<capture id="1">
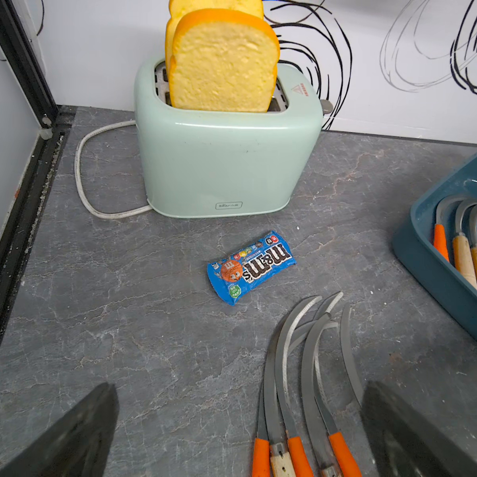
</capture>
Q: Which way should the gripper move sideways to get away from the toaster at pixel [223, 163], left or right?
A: right
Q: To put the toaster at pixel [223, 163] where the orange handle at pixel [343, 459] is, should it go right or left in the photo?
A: right
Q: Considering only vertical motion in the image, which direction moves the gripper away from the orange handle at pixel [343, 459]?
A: up
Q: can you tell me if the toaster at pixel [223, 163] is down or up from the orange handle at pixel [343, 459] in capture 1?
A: up
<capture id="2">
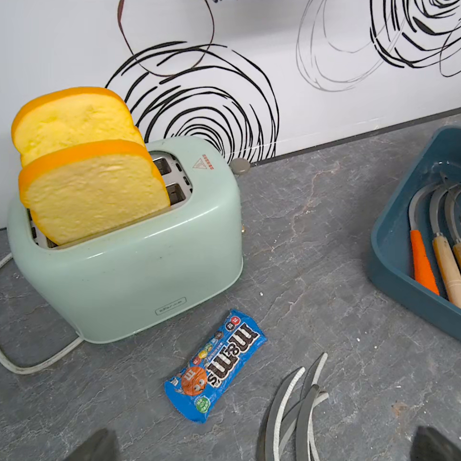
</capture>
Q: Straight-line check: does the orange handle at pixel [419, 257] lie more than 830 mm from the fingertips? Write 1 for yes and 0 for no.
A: 0
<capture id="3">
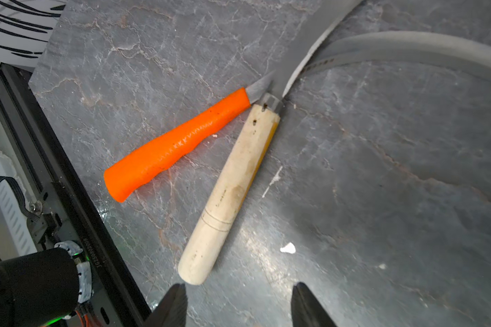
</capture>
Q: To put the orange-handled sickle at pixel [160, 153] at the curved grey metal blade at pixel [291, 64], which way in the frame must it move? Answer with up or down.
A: up
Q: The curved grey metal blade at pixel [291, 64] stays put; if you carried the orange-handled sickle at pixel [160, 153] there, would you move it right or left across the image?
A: right
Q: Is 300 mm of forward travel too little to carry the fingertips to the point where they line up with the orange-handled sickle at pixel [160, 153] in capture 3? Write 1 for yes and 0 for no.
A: 0
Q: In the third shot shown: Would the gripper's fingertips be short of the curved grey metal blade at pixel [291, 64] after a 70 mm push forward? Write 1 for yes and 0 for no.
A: 1
